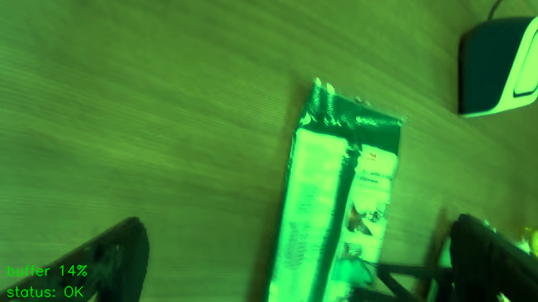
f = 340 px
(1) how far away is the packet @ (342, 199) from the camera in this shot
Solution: 12 inches.
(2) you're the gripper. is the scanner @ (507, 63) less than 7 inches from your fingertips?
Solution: No.
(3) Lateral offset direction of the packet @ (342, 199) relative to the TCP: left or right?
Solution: Right.
